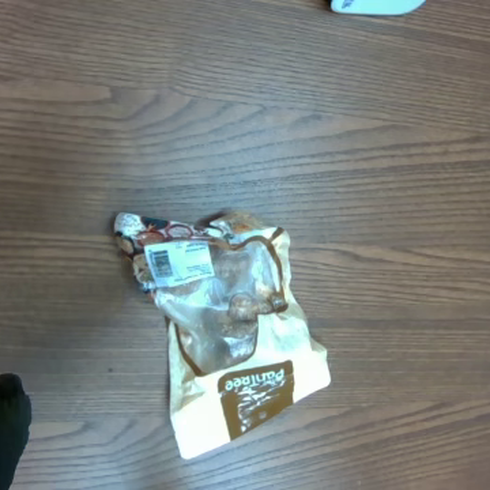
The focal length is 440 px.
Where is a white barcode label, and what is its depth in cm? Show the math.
Position in the image: (180, 260)
Opposite edges: (150, 267), (209, 256)
Span in pixels = √((209 − 150)² + (267 − 256)²) = 60 px
Actual span ≈ 4.7 cm
Distance from the camera = focal length × actual span ÷ span in pixels = 440 × 4.7 ÷ 60 = 34.5 cm
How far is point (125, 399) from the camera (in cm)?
38.9
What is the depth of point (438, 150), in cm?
44.4
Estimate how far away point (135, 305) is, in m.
0.383
